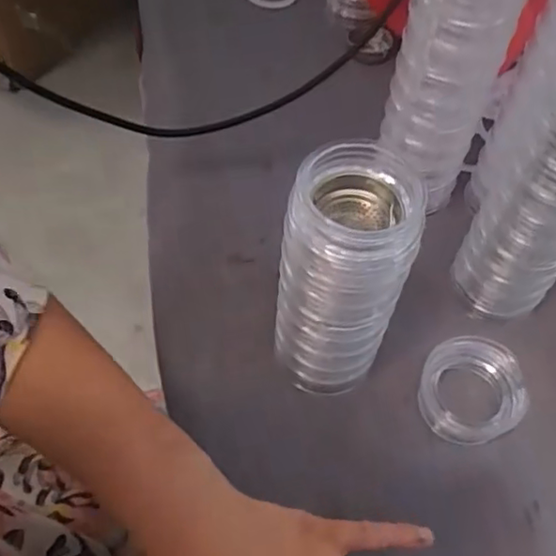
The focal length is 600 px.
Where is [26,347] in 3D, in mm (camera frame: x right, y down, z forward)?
(-120, 35, 297)

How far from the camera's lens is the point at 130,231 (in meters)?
1.539

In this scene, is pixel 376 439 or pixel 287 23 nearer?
pixel 376 439

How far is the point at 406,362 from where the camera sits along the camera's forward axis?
0.413 m

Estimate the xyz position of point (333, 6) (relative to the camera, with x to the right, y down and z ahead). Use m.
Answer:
(0.060, -0.274, 0.653)

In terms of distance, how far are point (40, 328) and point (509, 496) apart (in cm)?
29.3

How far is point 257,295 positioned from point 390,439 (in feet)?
0.471

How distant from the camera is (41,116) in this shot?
155.0 centimetres

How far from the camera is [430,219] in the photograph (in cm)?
50.0

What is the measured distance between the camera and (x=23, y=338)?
0.299 meters

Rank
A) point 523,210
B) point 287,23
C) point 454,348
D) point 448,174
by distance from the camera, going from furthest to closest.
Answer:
point 287,23 > point 448,174 > point 454,348 > point 523,210

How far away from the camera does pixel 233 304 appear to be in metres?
0.443

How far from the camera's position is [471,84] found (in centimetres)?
40.1

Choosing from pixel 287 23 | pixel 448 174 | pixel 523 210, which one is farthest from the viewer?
pixel 287 23

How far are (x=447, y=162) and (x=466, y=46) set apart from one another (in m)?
0.092

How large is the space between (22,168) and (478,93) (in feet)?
4.619

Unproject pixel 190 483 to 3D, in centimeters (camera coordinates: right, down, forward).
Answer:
(-4.0, 9.6, 27.4)

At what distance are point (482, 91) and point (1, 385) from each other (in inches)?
13.30

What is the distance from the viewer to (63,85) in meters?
1.613

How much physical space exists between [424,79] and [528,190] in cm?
11.6

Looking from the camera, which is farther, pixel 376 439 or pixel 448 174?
pixel 448 174

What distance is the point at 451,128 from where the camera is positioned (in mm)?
431

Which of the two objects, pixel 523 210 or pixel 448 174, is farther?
pixel 448 174
